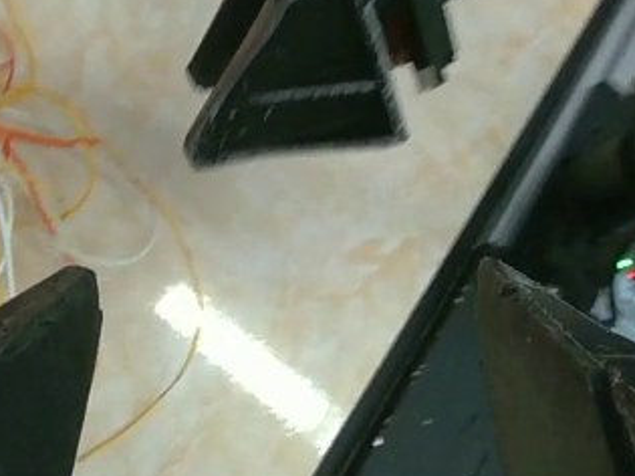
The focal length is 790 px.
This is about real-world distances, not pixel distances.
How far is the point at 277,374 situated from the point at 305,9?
238 millimetres

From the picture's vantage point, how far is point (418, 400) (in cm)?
45.5

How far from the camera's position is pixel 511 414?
0.425 ft

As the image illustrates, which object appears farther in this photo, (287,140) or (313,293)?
(313,293)

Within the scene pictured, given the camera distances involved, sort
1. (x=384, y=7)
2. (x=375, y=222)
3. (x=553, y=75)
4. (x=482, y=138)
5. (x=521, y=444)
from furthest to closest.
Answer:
(x=553, y=75) → (x=482, y=138) → (x=375, y=222) → (x=384, y=7) → (x=521, y=444)

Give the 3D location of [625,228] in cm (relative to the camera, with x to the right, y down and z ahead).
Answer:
(19.4, -0.6, 50.7)

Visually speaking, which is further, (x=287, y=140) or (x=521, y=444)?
(x=287, y=140)

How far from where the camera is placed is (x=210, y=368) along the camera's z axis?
413 mm

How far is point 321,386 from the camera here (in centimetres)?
43.7

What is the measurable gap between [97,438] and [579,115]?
39.6cm

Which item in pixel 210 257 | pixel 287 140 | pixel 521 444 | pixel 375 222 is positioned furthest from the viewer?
pixel 375 222

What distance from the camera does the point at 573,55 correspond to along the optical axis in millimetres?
595

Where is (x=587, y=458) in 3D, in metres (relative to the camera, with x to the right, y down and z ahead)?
(0.032, 0.026, 0.097)

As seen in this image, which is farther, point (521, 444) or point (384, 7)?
point (384, 7)

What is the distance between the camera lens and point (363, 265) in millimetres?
468

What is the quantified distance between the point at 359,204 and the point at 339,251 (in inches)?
1.32

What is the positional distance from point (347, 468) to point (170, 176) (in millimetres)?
185

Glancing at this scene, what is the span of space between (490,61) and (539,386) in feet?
1.56

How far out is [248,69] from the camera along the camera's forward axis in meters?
0.26

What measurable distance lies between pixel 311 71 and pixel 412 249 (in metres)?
0.24

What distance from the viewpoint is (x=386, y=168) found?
494 mm

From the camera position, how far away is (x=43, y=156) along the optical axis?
15.89 inches

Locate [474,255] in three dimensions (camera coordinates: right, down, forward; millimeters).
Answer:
(99, 10, 505)
